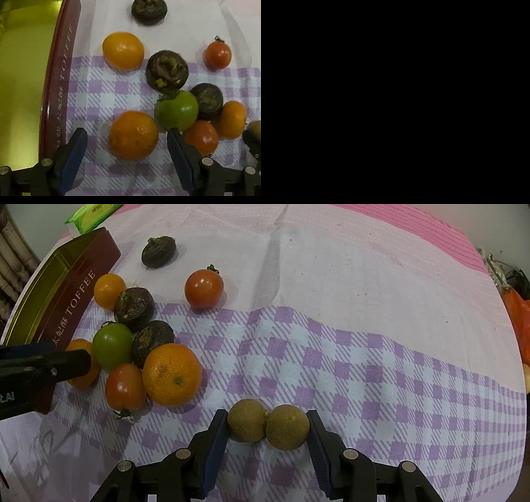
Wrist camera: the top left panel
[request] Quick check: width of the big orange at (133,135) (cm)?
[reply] 3.9 cm
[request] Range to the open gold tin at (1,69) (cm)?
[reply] 15.1 cm, roughly.
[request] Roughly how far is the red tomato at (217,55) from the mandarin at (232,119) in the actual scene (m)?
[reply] They're about 0.069 m apart.
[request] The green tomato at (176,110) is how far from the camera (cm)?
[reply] The depth is 12.1 cm.
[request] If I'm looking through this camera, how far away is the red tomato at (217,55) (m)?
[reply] Close to 0.147 m.
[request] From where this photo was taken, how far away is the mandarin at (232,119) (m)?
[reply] Approximately 0.122 m.
